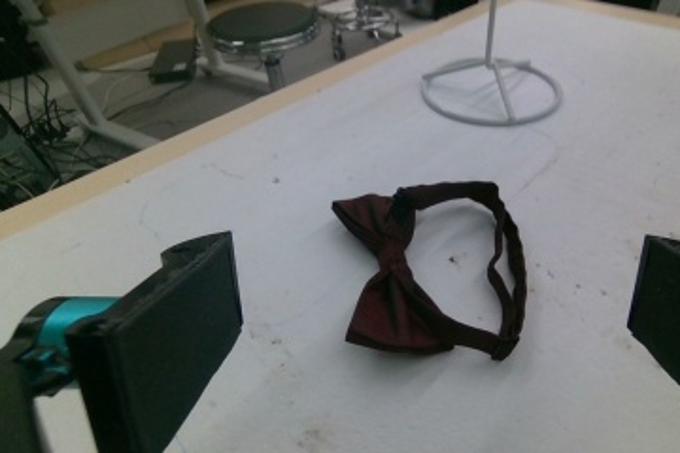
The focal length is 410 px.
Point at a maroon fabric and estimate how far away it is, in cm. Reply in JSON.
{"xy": [399, 323], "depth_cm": 20.6}
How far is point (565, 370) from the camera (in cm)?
20.5
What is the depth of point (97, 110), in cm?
153.8
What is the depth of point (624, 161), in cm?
32.5
